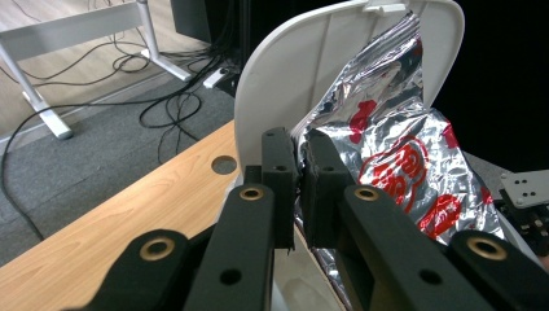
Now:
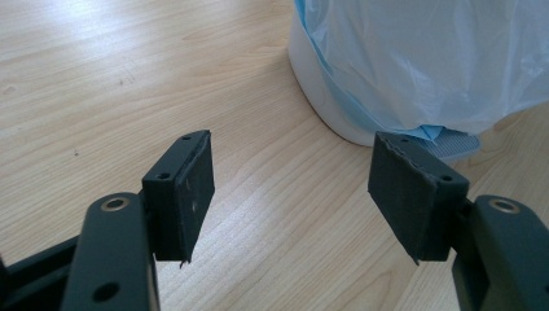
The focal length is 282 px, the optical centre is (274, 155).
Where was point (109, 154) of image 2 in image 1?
out of view
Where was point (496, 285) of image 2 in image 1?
on the gripper
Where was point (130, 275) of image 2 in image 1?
on the gripper
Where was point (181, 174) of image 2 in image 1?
on the gripper
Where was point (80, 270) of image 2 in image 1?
on the gripper
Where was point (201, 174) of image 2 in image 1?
on the gripper
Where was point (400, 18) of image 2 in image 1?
out of view
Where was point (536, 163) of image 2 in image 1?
out of view
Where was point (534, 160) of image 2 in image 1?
out of view
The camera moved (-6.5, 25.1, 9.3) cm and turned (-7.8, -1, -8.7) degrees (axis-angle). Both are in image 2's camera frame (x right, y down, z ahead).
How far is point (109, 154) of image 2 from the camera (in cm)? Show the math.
Match in image 1: out of view, so can't triangulate
Estimated depth: about 21.1 cm
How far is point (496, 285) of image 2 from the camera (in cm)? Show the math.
Match in image 1: it moves with the camera, so can't triangulate
Estimated depth: about 5.5 cm
